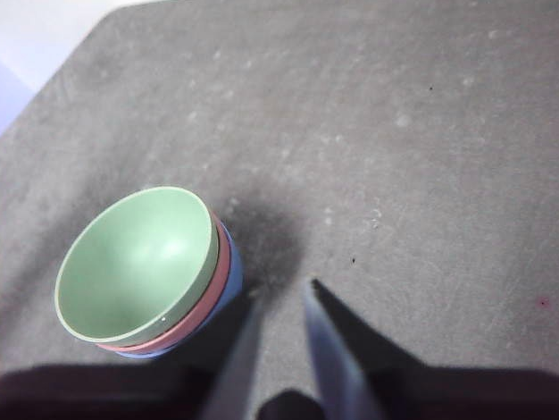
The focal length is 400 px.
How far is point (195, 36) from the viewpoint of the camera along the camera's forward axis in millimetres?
744

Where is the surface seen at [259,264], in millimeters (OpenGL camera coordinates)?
(-22, -58, -433)

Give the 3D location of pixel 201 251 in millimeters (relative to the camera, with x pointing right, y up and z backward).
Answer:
(-82, -44, -425)

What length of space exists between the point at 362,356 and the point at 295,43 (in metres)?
0.615

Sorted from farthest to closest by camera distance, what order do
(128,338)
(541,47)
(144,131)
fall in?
1. (144,131)
2. (541,47)
3. (128,338)

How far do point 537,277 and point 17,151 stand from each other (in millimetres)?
820

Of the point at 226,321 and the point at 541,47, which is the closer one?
the point at 226,321

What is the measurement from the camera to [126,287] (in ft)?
1.365

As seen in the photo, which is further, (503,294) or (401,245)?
(401,245)

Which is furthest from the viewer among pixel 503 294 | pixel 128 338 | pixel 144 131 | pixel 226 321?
pixel 144 131

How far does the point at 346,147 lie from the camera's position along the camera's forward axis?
476 mm

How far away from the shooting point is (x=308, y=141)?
504 millimetres

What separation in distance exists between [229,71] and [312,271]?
387 mm

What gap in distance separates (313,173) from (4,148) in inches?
25.04

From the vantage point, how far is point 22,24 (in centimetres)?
111.7

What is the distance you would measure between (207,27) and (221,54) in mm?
105

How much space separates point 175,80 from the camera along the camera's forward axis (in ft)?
2.252

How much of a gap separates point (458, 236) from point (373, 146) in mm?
146

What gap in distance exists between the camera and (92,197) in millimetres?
595

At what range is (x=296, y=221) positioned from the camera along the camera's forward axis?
445 millimetres

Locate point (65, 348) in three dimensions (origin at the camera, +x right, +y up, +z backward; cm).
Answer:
(-24.5, -15.9, -46.7)

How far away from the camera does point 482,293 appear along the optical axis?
1.110ft

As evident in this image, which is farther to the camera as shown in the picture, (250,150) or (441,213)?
(250,150)
